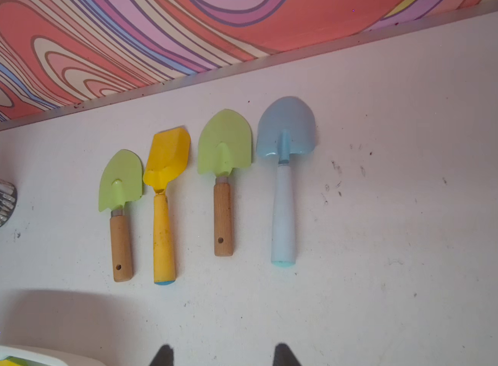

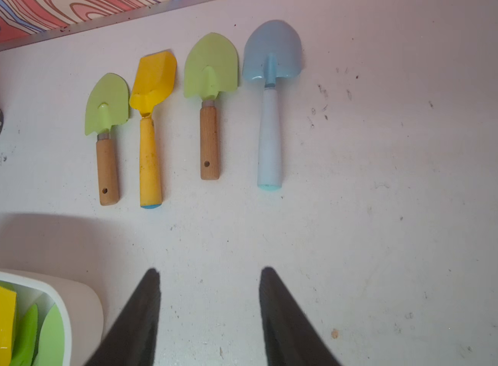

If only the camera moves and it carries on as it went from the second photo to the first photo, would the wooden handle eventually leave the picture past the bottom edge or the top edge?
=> The bottom edge.
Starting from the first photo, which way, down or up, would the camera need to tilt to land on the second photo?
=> Down.
